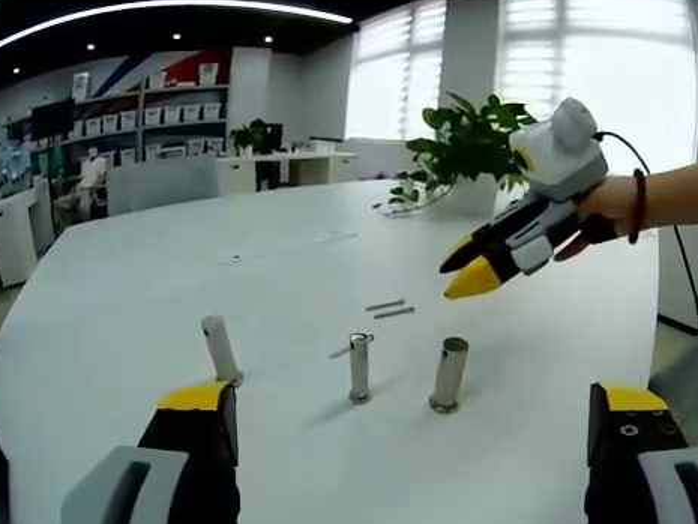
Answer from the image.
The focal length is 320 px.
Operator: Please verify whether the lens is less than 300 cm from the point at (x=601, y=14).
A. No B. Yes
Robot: B
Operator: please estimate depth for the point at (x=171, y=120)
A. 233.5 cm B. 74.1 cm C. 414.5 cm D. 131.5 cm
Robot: C
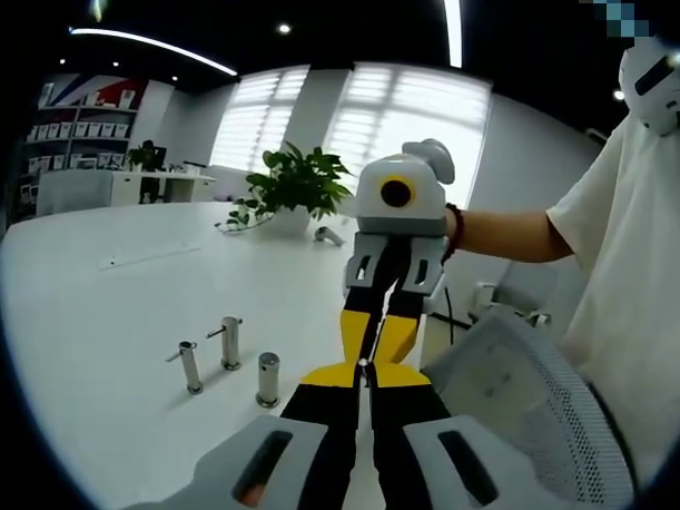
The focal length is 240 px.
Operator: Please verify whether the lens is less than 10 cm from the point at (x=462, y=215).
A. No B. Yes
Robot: A
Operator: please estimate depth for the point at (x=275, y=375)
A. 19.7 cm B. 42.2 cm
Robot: A
